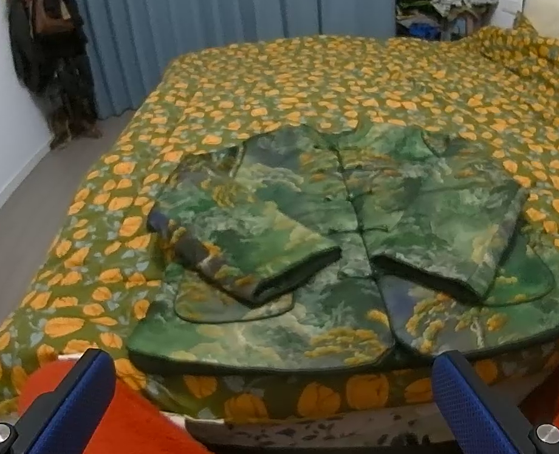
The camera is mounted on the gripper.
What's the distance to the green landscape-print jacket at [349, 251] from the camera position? Depth: 47 centimetres.
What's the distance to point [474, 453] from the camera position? Depth: 7 centimetres.
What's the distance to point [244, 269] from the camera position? Depth: 42 centimetres.
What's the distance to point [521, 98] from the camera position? Depth: 102 centimetres.
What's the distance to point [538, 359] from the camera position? Depth: 35 centimetres.
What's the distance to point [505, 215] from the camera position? Depth: 44 centimetres.
